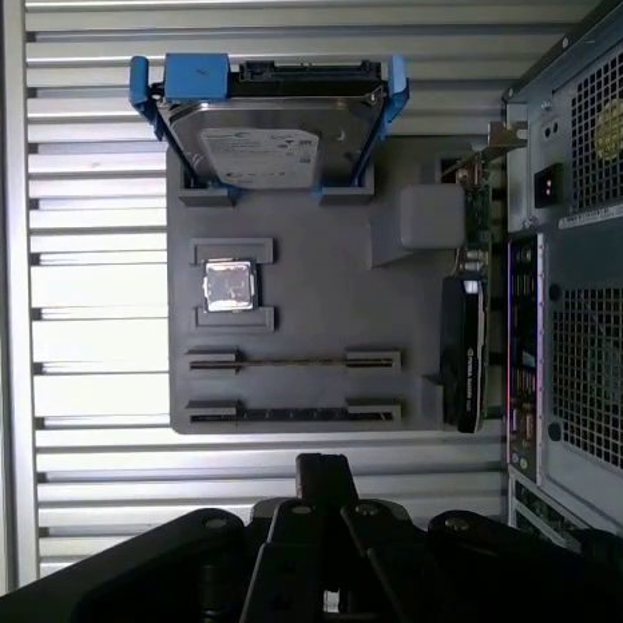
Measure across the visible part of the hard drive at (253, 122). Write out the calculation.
True size ≈ 11.1 cm
Endpoints: (149, 120), (386, 125)
Size in pixels = √((386 − 149)² + (125 − 120)²) = 237 px
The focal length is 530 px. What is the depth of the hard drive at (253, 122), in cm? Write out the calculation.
Depth = focal length × true size ÷ size in pixels = 530 × 11.1 ÷ 237 = 24.8 cm
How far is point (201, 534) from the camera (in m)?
0.10
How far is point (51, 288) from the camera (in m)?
0.38
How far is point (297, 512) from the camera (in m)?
0.11
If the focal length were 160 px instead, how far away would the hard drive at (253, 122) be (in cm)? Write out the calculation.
Depth = focal length × true size ÷ size in pixels = 160 × 11.1 ÷ 237 = 7.5 cm
